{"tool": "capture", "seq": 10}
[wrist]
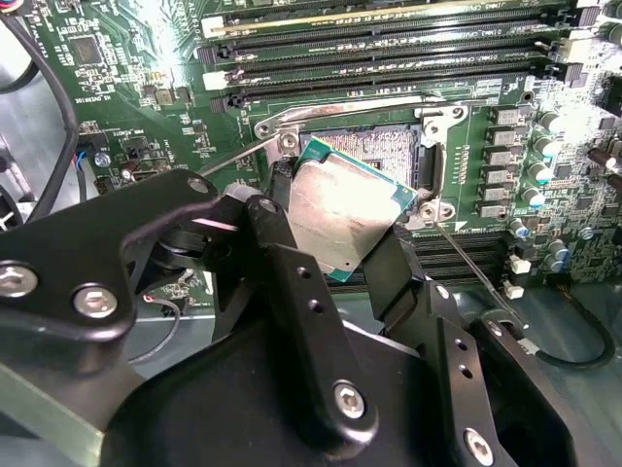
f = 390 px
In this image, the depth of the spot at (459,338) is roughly 0.10 m.
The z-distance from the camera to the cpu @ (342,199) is 0.14 m.
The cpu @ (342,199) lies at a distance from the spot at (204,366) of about 0.09 m.
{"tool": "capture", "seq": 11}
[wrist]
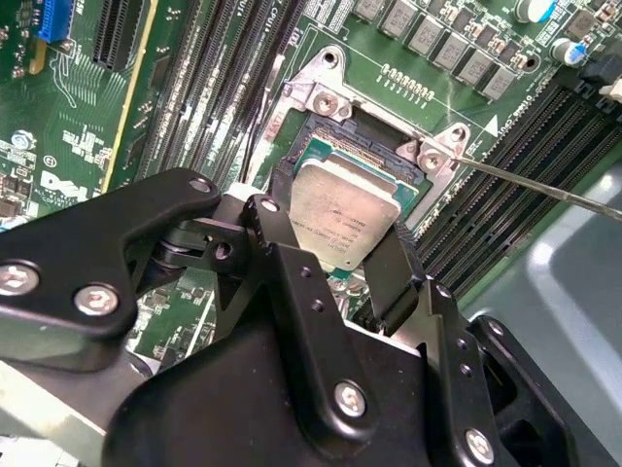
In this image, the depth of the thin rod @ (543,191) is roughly 0.11 m.
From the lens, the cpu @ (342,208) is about 0.15 m away.
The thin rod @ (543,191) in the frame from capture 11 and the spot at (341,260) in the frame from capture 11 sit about 0.08 m from each other.
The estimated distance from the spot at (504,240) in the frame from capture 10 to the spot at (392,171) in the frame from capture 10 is 0.08 m.
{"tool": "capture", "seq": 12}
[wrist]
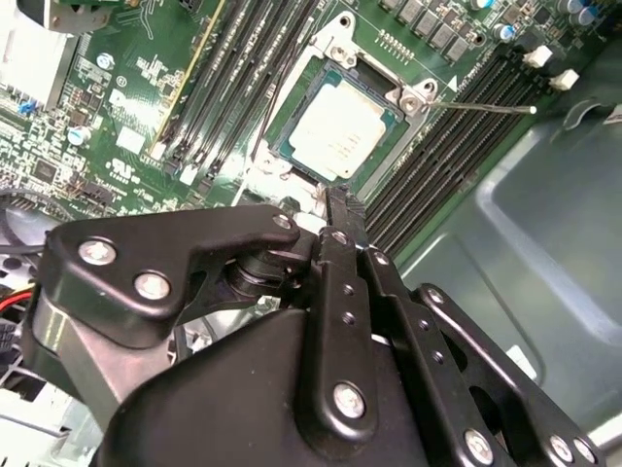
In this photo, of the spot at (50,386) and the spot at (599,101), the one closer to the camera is the spot at (599,101).
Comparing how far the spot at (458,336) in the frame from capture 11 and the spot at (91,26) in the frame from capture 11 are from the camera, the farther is the spot at (91,26) in the frame from capture 11.
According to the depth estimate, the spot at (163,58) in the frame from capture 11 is 0.12 m from the camera.
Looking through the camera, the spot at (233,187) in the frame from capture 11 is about 0.13 m away.
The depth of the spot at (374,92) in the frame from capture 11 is 0.14 m.
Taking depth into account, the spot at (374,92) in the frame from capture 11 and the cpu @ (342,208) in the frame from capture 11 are 0.04 m apart.
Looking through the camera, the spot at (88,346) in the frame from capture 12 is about 0.06 m away.
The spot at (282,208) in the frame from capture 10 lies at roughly 0.12 m from the camera.
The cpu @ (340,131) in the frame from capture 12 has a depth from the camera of 0.21 m.
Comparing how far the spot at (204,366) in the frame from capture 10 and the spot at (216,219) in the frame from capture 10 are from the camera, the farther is the spot at (216,219) in the frame from capture 10.
